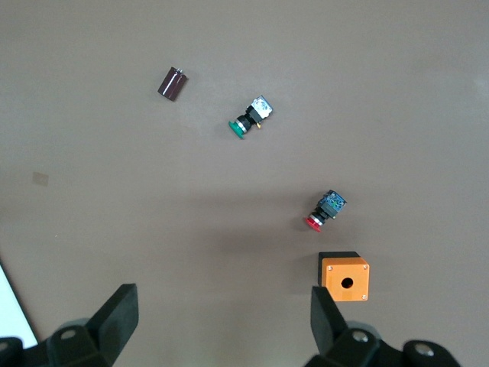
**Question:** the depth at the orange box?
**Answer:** roughly 53.3 cm

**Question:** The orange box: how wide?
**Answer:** roughly 8.8 cm

